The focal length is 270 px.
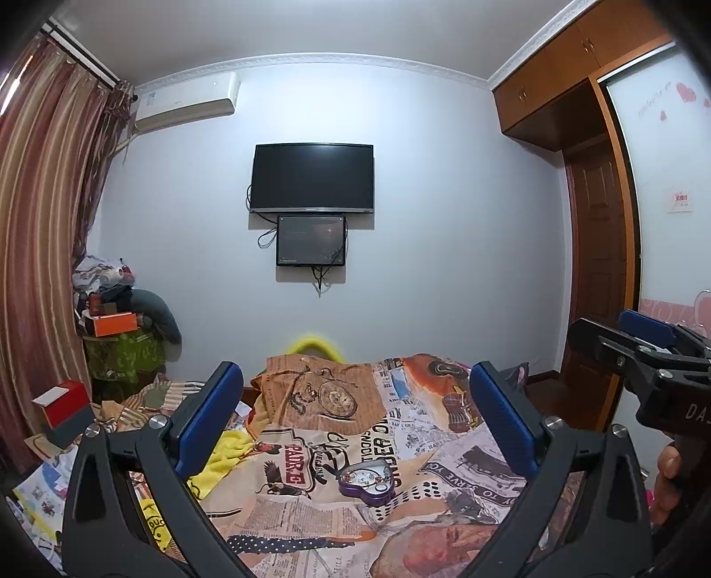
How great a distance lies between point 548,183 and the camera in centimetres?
178.2

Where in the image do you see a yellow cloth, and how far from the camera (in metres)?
(222, 463), 0.444 metres

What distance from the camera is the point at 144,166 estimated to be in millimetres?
1394

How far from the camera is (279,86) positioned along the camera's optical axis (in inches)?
58.07

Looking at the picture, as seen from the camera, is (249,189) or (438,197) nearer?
(249,189)

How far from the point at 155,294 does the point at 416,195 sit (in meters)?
1.754

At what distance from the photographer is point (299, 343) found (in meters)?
1.613

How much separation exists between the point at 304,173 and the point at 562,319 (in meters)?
2.332

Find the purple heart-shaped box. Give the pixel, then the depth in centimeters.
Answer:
[367,483], 38.8 centimeters

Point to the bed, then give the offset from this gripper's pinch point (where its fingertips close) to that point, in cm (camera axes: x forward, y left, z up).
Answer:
(467,467), offset (26.0, -20.4, -29.9)

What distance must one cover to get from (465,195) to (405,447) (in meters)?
1.656

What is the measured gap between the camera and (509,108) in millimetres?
1499

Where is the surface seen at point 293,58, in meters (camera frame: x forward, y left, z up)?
(1.433, 0.457, 1.665)

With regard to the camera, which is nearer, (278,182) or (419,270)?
(278,182)

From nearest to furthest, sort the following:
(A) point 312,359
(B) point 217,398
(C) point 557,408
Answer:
(B) point 217,398, (A) point 312,359, (C) point 557,408

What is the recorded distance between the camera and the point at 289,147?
146.5 centimetres

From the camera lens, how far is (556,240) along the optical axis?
5.978 feet

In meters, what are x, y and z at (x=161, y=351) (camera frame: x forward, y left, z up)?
(1.435, 1.299, -0.437)

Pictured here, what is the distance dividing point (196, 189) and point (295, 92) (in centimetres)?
93.7

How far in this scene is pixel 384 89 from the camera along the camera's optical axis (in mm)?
1568
